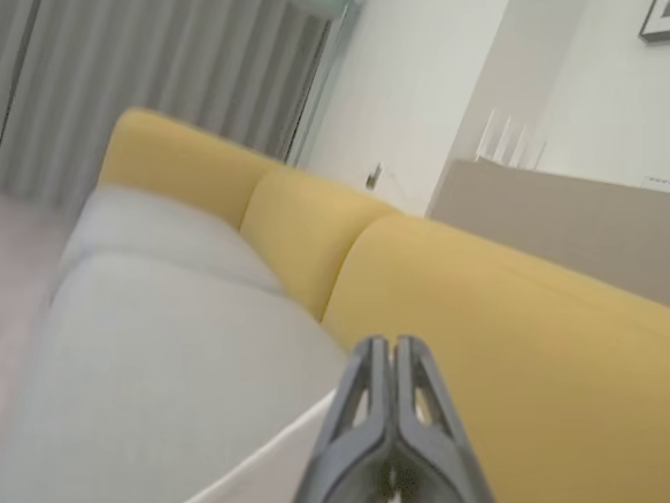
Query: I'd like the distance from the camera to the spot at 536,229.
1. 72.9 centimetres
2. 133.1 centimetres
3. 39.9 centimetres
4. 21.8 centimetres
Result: 2. 133.1 centimetres
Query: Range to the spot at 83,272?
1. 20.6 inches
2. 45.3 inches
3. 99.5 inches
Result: 2. 45.3 inches
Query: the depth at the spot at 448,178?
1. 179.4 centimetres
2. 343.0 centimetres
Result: 1. 179.4 centimetres
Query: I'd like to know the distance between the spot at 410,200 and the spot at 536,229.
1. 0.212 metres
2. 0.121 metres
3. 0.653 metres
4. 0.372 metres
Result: 3. 0.653 metres
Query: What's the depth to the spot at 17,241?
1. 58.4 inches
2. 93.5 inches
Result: 2. 93.5 inches
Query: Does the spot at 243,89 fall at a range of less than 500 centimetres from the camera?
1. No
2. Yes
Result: 2. Yes
